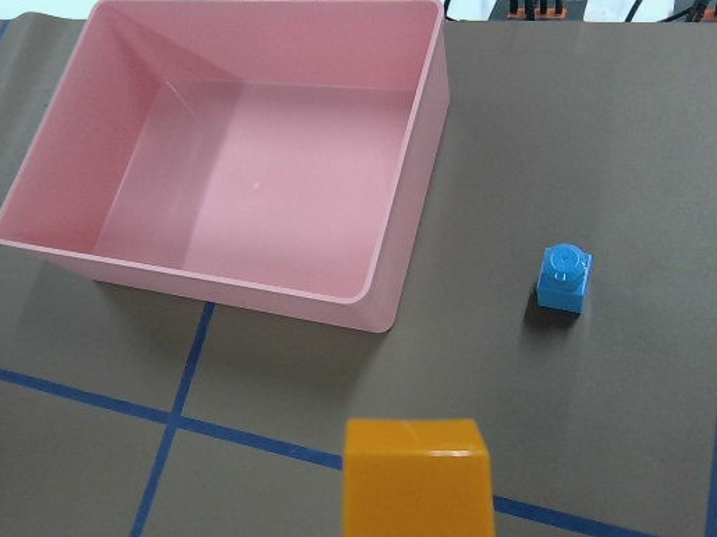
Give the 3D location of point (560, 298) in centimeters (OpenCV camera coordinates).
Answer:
(14.1, 2.1, 44.8)

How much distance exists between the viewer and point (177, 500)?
19.42 inches

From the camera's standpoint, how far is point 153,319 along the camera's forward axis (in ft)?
1.85

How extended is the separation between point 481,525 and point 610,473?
0.33 meters

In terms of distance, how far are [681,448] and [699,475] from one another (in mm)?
19

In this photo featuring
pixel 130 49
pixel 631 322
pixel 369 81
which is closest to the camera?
pixel 631 322

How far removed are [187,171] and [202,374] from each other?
0.20 meters

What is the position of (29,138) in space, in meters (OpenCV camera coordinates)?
(-0.353, -0.140, 0.697)

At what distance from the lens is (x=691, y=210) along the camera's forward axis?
46.8 centimetres

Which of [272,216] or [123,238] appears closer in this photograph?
[272,216]

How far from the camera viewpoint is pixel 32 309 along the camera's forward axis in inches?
23.83

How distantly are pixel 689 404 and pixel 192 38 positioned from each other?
50.7 cm

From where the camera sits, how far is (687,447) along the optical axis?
1.348 ft

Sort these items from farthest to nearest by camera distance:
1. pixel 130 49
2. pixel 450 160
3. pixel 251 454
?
pixel 130 49, pixel 450 160, pixel 251 454

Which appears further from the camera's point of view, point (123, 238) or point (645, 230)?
point (123, 238)

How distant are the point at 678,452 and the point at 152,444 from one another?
0.39 metres

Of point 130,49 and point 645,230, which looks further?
point 130,49

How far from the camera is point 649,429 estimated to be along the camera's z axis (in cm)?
42.1

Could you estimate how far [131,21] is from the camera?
595mm

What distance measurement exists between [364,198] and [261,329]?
14.0 centimetres

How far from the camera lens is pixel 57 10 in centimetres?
94.0

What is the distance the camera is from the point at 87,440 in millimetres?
536

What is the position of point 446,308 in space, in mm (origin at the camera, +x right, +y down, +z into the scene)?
(67, 30, 492)
